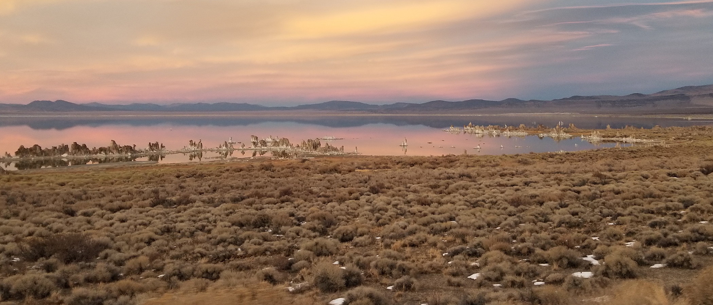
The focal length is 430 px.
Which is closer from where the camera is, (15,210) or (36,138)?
(15,210)

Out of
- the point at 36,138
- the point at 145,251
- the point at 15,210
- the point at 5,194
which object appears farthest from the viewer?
the point at 36,138

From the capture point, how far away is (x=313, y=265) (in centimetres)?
845

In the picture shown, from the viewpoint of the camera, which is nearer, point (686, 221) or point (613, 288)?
point (613, 288)

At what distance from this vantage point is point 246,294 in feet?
23.4

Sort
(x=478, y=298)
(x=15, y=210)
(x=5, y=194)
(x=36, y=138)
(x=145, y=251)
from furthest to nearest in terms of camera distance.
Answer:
(x=36, y=138), (x=5, y=194), (x=15, y=210), (x=145, y=251), (x=478, y=298)

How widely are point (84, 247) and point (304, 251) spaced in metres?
4.74

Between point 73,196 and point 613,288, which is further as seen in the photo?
point 73,196

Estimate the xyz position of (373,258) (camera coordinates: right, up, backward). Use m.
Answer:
(0.35, -2.18, -8.95)

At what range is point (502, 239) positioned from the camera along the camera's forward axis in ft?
32.5

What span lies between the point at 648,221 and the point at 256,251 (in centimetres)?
958

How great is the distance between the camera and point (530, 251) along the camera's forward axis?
29.7 feet

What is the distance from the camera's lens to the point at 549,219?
1204 cm

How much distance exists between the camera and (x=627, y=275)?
723cm

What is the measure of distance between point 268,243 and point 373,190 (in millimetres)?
9004

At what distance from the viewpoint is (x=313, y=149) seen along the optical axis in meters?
52.0

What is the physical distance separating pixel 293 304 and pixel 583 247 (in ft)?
21.0

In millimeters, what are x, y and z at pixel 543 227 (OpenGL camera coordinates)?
(4803, -1941, -11141)

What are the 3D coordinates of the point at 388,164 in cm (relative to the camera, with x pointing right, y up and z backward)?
(250, -93, -3344)

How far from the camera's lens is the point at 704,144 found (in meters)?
43.8

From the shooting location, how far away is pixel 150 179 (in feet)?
83.4

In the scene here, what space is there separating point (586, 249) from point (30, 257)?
1169 centimetres

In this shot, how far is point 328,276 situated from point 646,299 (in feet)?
15.2
